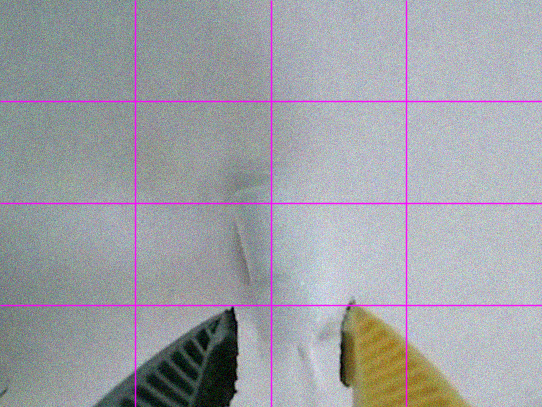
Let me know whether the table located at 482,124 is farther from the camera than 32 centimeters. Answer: no
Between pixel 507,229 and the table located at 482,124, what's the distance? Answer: My estimate is 3.3 centimeters.
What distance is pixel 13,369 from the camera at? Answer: Roughly 15.3 centimeters.
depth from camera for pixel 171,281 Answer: It's about 15.5 centimeters away.
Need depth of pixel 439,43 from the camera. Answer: Estimated at 15.6 centimeters.
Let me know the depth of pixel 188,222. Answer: 15.2 centimeters or so.
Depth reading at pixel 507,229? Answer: 16.3 centimeters.
